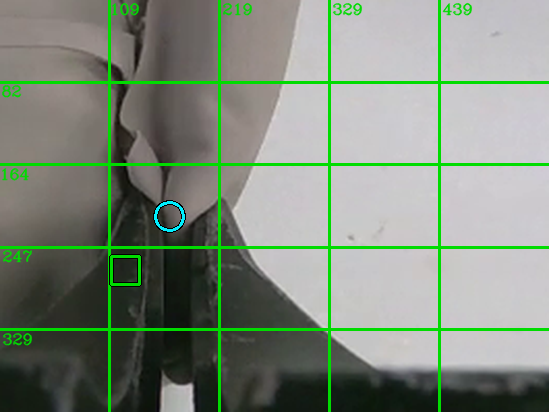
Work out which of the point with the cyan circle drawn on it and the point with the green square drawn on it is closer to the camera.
the point with the green square drawn on it
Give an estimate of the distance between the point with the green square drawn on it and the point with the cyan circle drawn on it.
approximately 0.028 m
